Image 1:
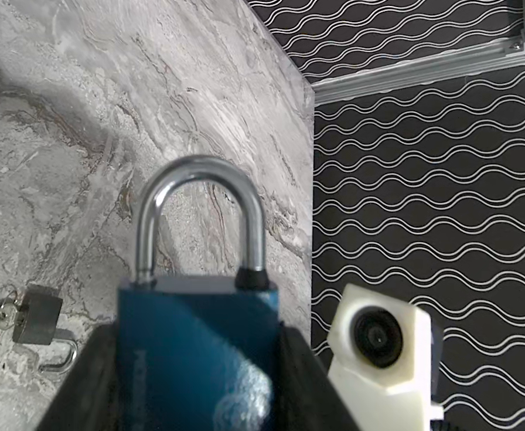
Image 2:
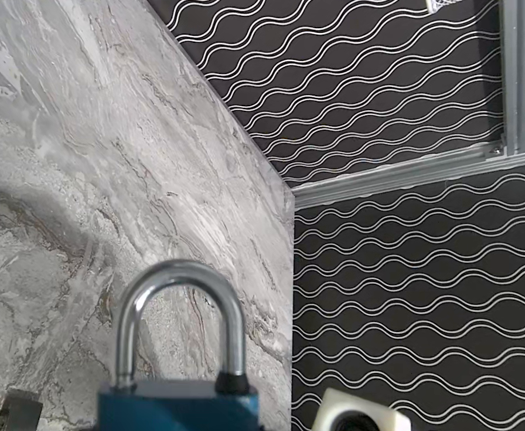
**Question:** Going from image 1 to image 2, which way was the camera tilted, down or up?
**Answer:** up

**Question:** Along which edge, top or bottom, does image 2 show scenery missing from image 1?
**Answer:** top

